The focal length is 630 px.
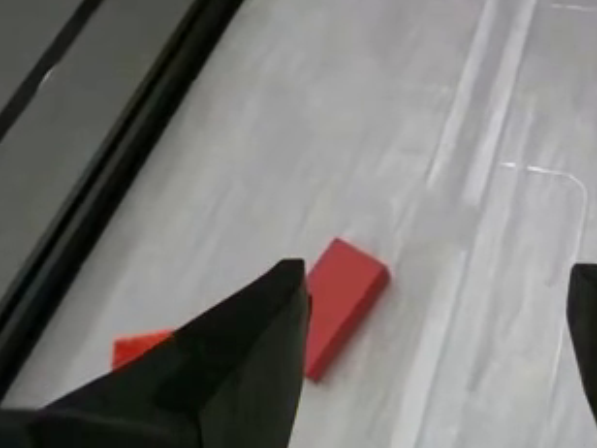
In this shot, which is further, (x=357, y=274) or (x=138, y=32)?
(x=138, y=32)

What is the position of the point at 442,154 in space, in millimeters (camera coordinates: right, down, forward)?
(76, -37, 322)

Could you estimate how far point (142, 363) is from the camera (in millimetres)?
74

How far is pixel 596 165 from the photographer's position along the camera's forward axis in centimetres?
29.3

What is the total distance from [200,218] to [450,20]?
0.19 metres

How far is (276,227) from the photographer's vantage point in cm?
33.1

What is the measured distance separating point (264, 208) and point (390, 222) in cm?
7.0

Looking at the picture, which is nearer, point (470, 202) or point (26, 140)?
point (470, 202)

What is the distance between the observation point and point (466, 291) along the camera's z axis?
28.4 centimetres

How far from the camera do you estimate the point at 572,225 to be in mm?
283

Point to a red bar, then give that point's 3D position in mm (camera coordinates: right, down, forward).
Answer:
(336, 293), at (18, 31, 286)

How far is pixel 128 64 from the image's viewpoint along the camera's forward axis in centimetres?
192.6

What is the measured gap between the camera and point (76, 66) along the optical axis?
6.531 feet

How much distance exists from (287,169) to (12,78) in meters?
1.97

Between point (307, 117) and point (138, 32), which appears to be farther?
point (138, 32)

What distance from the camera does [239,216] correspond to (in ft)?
1.12

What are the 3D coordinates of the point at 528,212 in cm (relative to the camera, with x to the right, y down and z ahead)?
(11.1, -0.6, 29.3)

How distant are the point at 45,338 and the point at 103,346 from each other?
35 millimetres
